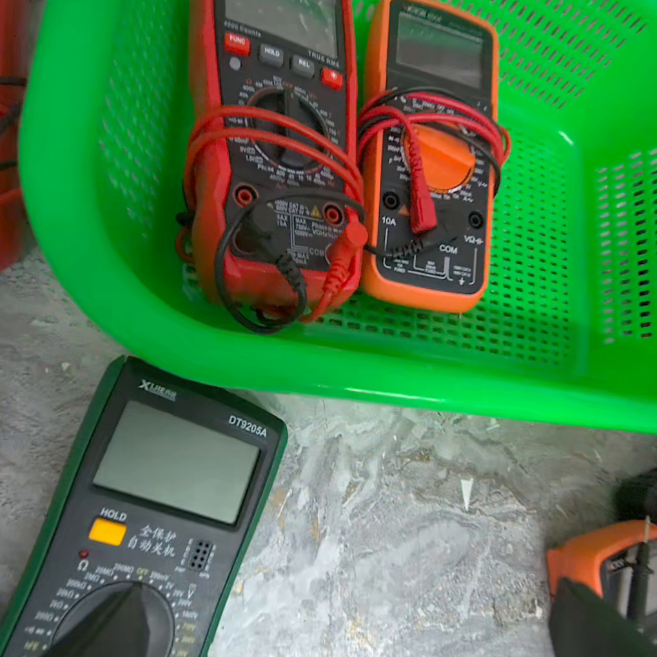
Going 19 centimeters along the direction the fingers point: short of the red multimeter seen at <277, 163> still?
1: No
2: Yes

1: No

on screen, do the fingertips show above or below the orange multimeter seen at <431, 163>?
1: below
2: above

1: below

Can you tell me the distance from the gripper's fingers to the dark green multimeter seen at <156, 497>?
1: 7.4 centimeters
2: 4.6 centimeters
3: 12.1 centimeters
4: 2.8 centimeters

3: 12.1 centimeters

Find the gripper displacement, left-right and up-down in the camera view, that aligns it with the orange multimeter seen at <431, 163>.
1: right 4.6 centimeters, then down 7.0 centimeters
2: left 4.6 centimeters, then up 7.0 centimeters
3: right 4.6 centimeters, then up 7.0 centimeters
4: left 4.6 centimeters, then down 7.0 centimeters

3: right 4.6 centimeters, then up 7.0 centimeters

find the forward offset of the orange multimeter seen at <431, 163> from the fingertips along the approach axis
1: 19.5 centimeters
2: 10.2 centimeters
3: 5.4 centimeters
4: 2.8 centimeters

1: 19.5 centimeters

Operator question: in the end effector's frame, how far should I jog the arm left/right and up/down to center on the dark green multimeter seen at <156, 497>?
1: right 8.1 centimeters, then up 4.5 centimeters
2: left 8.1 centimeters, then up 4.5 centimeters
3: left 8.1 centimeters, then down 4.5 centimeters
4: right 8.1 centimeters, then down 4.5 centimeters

3: left 8.1 centimeters, then down 4.5 centimeters

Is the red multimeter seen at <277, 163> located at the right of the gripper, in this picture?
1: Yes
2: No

2: No

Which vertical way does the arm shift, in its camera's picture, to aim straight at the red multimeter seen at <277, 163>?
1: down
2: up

2: up

